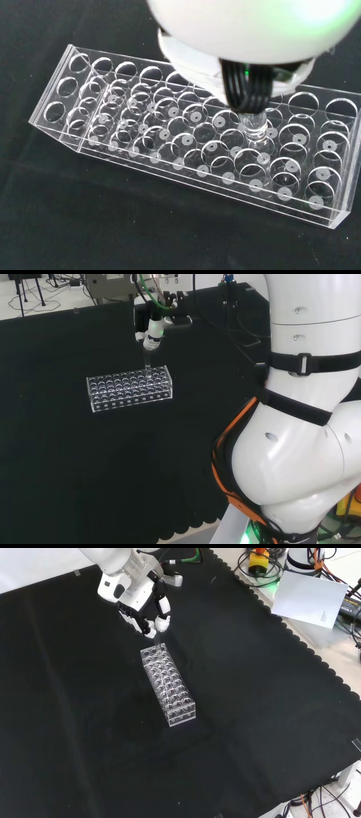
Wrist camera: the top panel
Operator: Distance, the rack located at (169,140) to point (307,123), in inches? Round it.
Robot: 4 inches
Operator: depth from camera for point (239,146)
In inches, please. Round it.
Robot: 11 inches
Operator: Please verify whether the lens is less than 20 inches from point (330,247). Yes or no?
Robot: Yes
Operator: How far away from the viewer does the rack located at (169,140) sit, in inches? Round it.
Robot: 12 inches
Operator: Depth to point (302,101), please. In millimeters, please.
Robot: 281 millimeters
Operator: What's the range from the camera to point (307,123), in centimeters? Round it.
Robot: 27 centimeters
